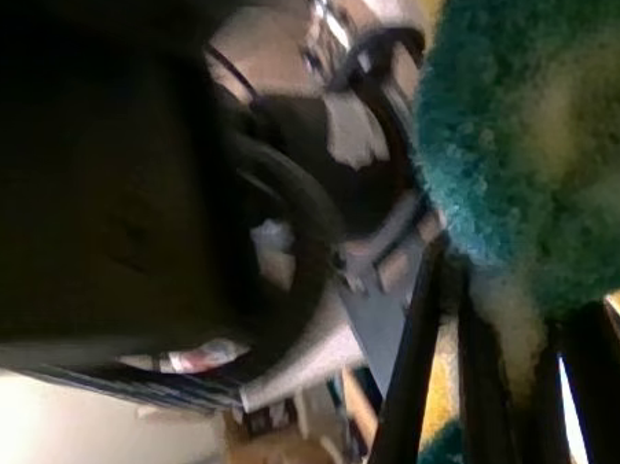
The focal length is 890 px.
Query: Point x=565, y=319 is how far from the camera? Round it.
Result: Around 0.11 metres.
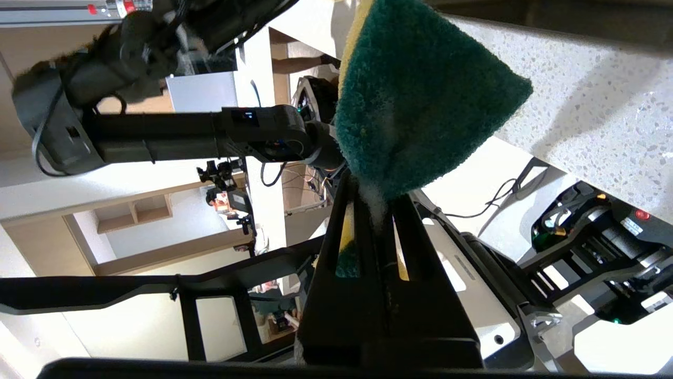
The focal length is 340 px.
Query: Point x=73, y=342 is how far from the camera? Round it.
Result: Around 3.43 metres.
